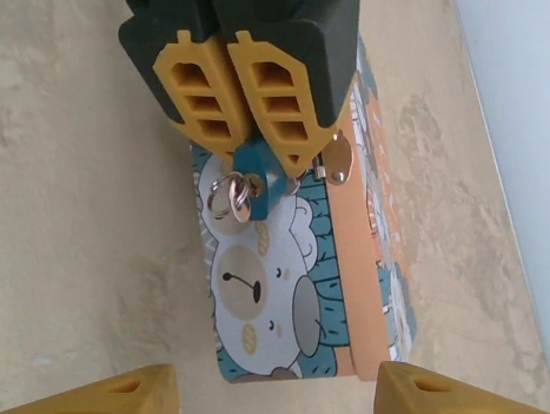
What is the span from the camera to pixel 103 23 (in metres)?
0.256

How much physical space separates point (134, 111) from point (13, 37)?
0.066m

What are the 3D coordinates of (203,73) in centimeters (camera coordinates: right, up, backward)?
(-2.1, 3.9, -13.6)

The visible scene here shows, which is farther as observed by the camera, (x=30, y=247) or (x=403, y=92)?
(x=403, y=92)

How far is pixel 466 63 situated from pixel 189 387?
0.504 m

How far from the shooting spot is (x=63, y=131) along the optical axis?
22.9 centimetres

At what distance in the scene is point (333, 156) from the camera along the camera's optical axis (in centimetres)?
17.7

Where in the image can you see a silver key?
(227, 198)

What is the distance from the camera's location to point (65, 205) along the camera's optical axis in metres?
0.223

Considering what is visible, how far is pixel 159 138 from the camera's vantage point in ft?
0.868

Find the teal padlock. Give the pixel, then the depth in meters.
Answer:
(253, 190), 0.147 meters

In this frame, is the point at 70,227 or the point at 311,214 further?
the point at 70,227

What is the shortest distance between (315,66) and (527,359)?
52.1 centimetres

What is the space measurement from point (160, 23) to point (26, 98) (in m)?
0.137

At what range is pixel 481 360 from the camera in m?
0.447

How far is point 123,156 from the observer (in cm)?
24.8

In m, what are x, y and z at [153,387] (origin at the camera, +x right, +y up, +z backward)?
(-0.021, -0.031, -0.078)

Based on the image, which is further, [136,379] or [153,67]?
[153,67]

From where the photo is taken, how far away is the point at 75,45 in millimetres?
243
